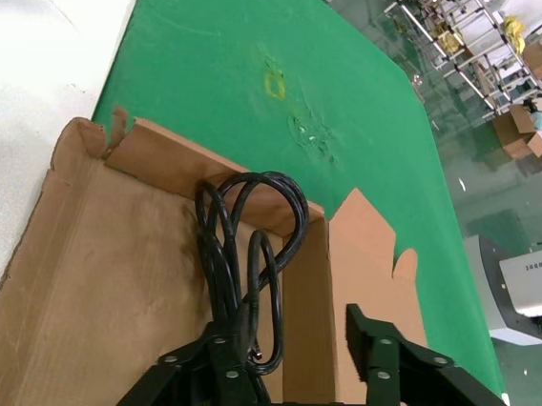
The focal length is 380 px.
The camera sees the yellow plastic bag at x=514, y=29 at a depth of 148 inches.
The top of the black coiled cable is 3 inches above the work surface.
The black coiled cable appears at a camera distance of 10 inches.
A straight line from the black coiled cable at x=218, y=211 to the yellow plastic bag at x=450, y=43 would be 186 inches long.
